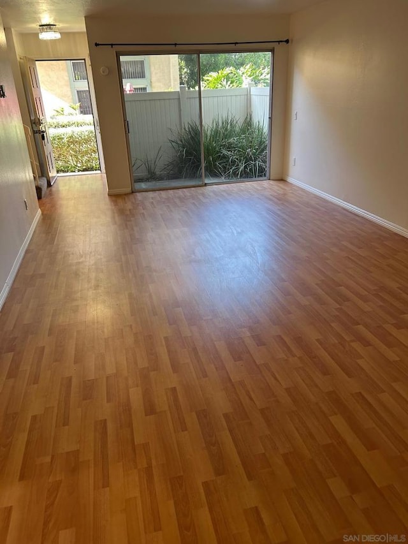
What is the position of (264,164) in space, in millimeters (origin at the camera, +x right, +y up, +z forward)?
(1071, 1884, 6840)

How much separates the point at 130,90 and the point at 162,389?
508 cm

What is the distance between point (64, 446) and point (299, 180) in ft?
18.0

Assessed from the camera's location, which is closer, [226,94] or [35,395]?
[35,395]

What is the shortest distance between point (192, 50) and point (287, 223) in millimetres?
3119

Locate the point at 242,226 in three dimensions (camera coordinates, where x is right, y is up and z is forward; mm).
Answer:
(448, 534, 4520)

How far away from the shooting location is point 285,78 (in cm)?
614

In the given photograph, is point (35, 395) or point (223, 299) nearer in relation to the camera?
point (35, 395)

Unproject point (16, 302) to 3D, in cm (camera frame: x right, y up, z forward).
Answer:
(-145, -24, 302)

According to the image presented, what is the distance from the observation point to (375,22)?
4.05m

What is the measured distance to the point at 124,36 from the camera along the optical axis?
17.6 feet

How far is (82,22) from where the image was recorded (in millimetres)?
5598

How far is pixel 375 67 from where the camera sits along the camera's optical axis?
13.7ft

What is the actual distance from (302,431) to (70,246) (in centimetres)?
316

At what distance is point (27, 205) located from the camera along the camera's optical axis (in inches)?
177

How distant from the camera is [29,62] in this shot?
21.9 ft

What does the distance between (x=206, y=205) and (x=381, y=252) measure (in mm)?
2544

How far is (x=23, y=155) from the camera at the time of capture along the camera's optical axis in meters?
4.63

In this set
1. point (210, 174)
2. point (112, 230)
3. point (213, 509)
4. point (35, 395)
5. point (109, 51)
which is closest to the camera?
point (213, 509)

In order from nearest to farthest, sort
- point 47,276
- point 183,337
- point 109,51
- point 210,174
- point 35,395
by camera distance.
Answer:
point 35,395 → point 183,337 → point 47,276 → point 109,51 → point 210,174

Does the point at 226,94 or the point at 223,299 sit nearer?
the point at 223,299

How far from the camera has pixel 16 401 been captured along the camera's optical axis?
79.7 inches

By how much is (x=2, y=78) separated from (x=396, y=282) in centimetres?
418
